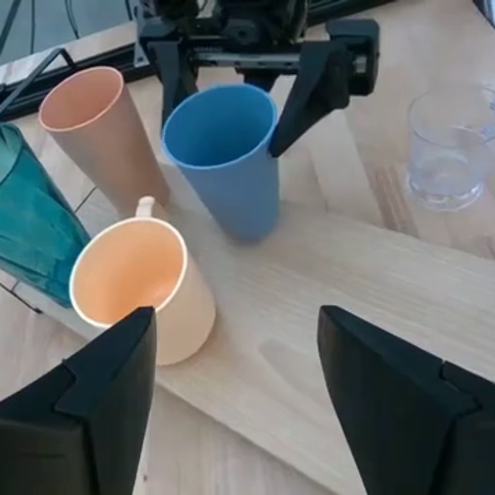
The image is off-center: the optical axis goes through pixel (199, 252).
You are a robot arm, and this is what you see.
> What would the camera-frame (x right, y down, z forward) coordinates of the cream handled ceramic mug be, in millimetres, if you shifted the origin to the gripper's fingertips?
(-59, -5, 232)
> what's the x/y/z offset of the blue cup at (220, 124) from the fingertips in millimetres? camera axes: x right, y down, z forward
(7, -116, 230)
